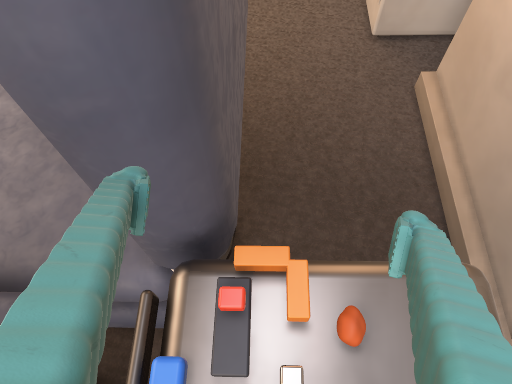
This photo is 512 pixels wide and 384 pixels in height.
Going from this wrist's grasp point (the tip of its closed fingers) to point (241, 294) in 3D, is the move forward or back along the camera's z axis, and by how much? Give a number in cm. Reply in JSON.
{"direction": "forward", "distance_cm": 20.5}

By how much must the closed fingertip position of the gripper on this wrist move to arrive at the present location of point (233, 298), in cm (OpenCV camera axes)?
(-4.1, 12.2, 20.3)

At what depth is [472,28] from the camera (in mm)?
1704

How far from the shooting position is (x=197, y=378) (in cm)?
50.5

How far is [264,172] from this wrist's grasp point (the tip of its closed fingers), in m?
1.644

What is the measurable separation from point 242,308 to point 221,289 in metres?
0.038

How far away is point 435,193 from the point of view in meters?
1.855

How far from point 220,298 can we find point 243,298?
0.031 m

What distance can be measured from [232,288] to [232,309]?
27 mm

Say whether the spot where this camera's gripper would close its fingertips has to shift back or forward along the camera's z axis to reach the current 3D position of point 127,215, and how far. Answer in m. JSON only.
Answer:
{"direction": "back", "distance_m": 0.090}

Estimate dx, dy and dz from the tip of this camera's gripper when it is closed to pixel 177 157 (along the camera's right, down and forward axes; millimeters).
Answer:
(-105, -61, 151)

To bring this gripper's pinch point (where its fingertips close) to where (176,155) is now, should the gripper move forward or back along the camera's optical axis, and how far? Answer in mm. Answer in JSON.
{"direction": "forward", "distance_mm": 147}

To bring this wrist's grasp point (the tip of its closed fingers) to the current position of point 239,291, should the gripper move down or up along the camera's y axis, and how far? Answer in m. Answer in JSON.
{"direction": "down", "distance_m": 0.114}

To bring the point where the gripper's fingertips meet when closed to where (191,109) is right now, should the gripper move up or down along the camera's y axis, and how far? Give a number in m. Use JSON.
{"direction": "up", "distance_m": 0.110}

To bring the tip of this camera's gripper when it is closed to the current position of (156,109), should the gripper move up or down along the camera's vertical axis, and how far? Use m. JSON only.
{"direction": "up", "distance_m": 0.102}

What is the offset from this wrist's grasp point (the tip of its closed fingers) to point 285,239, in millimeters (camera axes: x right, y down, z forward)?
(127, 202, 1462)

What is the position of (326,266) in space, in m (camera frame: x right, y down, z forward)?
(0.108, 0.114, 0.578)

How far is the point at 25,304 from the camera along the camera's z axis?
0.096 metres

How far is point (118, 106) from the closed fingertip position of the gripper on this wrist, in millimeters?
176

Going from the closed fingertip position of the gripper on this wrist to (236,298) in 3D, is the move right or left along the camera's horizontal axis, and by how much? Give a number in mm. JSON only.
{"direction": "left", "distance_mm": 37}
